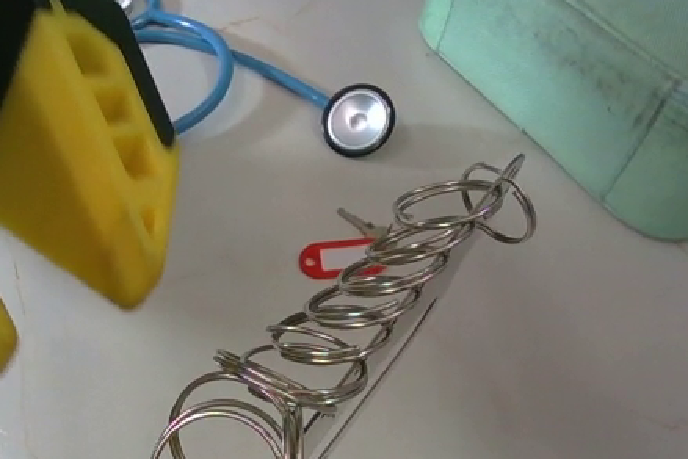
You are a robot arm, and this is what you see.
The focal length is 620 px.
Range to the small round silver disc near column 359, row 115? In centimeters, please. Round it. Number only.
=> 38
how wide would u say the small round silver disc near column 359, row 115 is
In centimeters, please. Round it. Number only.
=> 4
